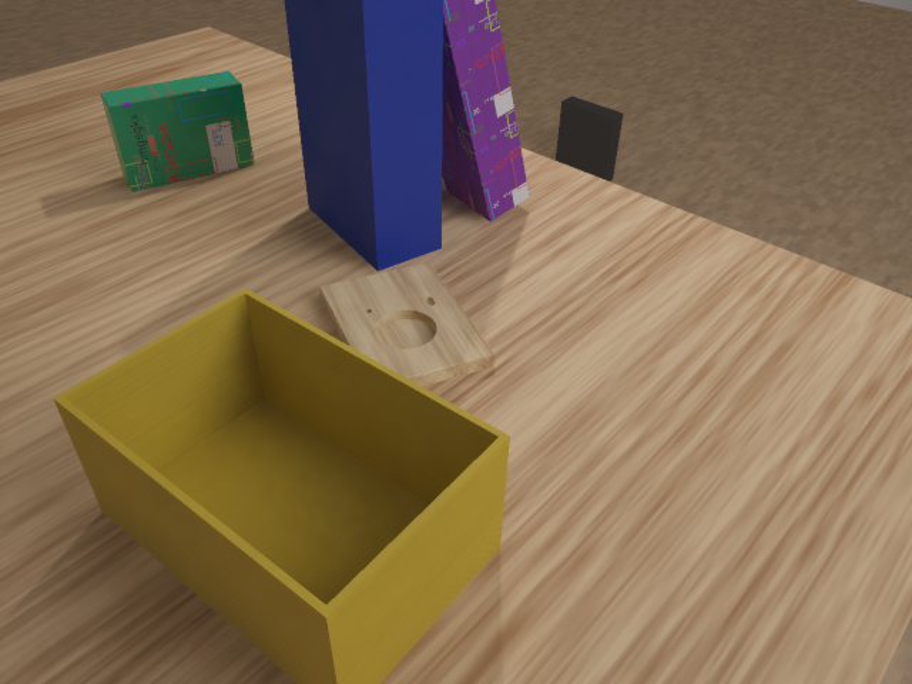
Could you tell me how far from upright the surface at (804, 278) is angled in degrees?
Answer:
approximately 90 degrees
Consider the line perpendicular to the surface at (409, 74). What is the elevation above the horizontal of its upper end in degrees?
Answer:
approximately 0 degrees
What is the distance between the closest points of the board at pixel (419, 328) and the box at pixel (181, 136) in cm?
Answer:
approximately 21.3 cm
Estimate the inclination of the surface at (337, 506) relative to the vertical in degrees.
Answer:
approximately 90 degrees
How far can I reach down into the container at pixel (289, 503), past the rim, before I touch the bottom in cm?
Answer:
approximately 7.5 cm
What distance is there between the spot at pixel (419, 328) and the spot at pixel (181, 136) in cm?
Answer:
approximately 29.0 cm
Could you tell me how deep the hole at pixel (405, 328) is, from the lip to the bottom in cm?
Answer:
approximately 0.7 cm
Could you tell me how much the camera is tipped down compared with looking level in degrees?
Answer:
approximately 39 degrees
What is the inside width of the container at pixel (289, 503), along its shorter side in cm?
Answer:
approximately 10.1 cm
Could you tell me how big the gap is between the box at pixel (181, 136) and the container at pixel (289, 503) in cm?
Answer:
approximately 28.9 cm
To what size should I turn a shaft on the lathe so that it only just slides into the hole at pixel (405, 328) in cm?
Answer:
approximately 4.0 cm
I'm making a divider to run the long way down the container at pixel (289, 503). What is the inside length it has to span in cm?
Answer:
approximately 16.2 cm
